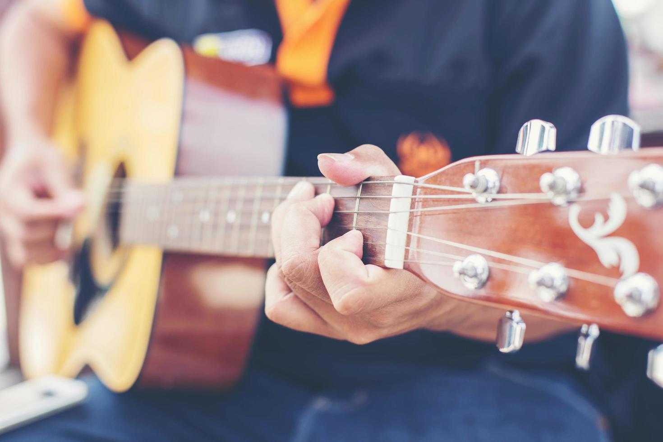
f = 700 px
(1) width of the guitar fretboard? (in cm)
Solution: about 4.9 centimeters
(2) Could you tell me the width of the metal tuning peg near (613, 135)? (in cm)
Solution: about 2.0 centimeters
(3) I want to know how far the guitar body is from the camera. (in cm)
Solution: about 55.2 centimeters
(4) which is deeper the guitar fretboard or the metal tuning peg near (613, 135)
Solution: the guitar fretboard
